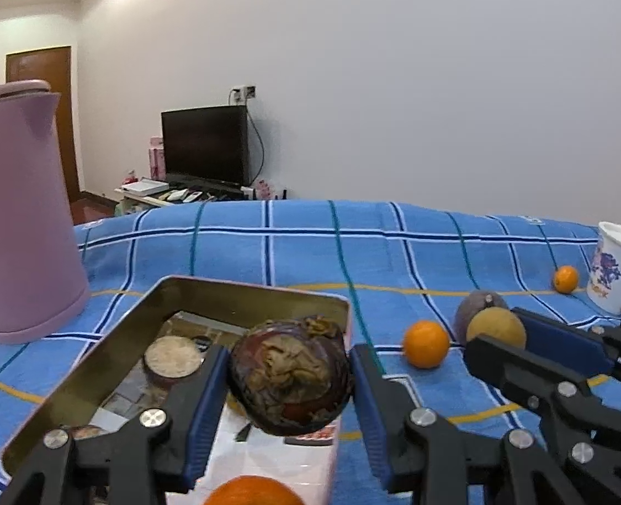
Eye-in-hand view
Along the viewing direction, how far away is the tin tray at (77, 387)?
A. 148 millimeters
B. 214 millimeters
A

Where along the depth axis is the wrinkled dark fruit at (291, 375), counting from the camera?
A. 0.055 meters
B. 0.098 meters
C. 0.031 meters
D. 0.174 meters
B

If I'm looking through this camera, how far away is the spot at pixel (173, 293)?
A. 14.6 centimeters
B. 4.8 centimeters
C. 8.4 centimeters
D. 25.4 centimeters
D

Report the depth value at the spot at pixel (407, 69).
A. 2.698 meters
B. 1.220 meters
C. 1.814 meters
B

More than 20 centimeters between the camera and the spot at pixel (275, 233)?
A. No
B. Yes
B

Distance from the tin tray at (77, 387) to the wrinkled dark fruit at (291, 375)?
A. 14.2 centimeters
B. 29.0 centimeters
A

